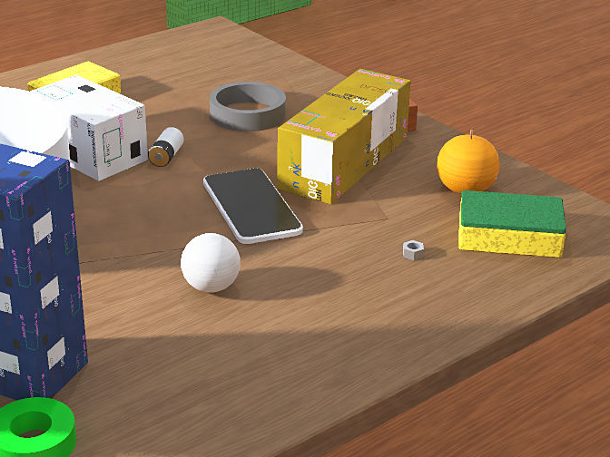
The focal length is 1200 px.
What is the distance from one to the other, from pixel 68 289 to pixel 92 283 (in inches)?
6.49

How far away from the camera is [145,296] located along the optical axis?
1112 mm

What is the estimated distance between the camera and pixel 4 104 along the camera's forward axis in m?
1.24

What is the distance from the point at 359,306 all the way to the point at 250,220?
17.4 centimetres

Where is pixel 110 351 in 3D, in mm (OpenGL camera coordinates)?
(-169, -106, -1037)

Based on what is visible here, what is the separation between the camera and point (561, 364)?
2.22 m

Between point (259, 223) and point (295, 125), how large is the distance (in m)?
0.12

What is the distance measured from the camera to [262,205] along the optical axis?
1246mm

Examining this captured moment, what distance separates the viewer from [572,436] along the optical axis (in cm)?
204.2

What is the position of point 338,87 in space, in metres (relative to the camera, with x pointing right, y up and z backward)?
(0.037, 0.159, -1.348)

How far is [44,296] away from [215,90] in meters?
0.58

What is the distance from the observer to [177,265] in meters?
1.16

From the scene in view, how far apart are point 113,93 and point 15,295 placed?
46.5 centimetres

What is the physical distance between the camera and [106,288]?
3.679 feet

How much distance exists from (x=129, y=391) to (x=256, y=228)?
0.888 feet

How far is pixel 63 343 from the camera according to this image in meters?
0.98

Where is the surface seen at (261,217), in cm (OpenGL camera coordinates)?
(-4.4, 1.2, -122.5)

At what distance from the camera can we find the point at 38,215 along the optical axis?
0.90 meters
